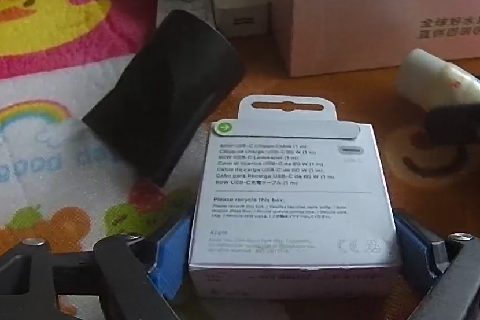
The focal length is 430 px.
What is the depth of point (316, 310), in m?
0.14
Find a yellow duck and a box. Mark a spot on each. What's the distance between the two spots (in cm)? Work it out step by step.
Yellow duck: at (32, 20), depth ~ 28.3 cm
Box: at (292, 210), depth ~ 12.8 cm
Difference in the image plane ~ 22.2 cm
Depth difference = 28.3 - 12.8 = 15.5 cm
Straight-line distance = sqrt(difference in the image plane**2 + depth difference**2) = sqrt(22.2**2 + 15.5**2) = 27.1 cm
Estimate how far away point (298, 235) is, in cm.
12.1
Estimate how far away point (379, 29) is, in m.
0.23
